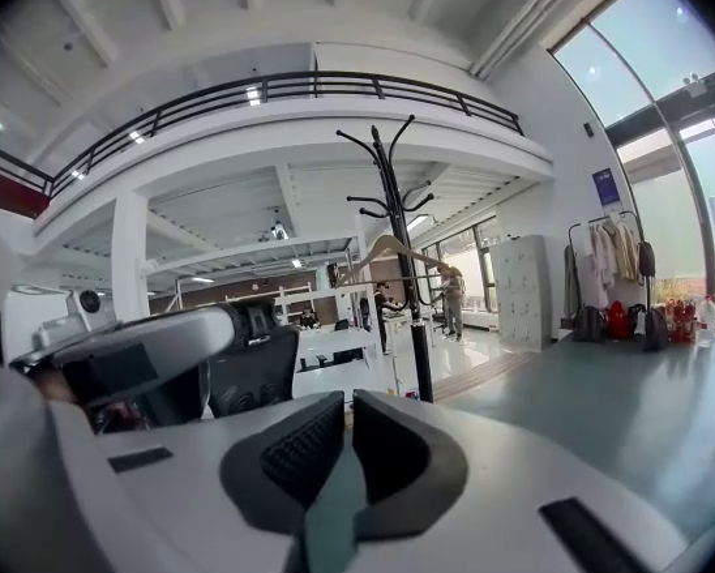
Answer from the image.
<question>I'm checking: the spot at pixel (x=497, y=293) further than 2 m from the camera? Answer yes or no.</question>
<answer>yes</answer>
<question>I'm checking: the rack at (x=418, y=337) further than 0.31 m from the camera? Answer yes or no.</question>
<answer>yes</answer>
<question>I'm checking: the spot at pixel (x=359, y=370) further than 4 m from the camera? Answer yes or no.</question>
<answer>no</answer>
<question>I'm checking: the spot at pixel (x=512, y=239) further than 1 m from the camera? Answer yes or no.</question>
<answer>yes</answer>
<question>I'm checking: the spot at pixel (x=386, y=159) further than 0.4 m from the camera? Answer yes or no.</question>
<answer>yes</answer>
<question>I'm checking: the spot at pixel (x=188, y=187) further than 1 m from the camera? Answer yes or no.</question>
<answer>yes</answer>
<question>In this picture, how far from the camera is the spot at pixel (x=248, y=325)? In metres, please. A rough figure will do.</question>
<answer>The picture puts the spot at pixel (x=248, y=325) at a depth of 0.7 m.</answer>
